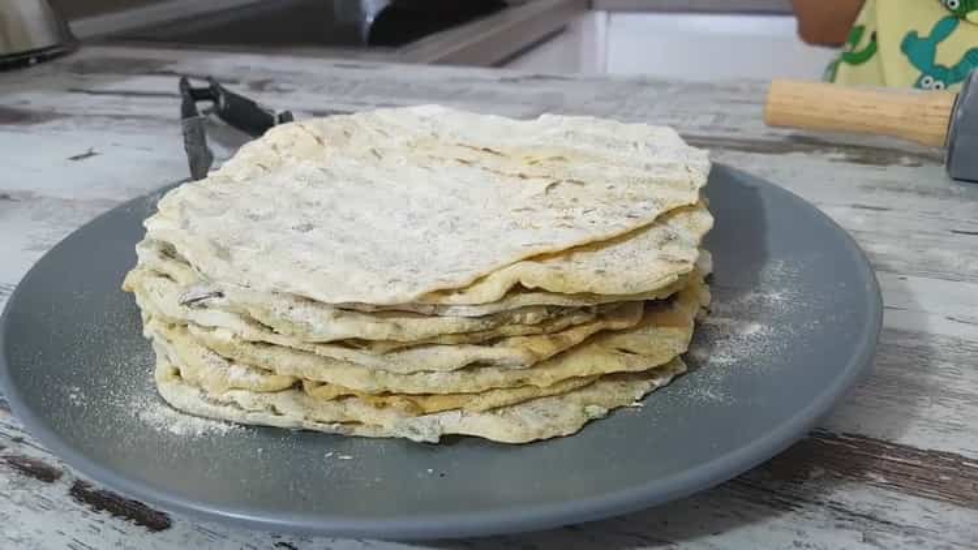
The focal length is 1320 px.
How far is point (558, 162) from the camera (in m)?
0.453
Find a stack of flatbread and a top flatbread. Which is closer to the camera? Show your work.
Stack of flatbread: at (427, 273), depth ≈ 37.6 cm
Top flatbread: at (420, 201), depth ≈ 42.5 cm
Depths: 37.6 < 42.5
Closer: stack of flatbread
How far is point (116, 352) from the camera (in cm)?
41.1
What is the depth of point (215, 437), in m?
0.372
